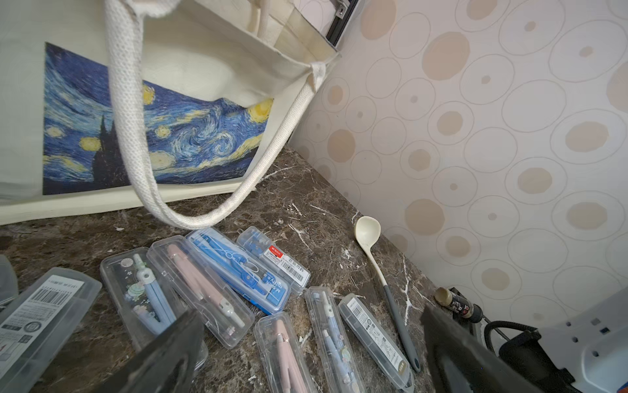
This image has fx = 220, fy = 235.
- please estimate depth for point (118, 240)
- 25.8 cm
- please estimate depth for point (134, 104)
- 13.5 cm
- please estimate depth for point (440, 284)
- 65.1 cm
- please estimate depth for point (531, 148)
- 50.8 cm
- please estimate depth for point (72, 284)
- 19.5 cm
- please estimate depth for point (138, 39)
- 12.4 cm
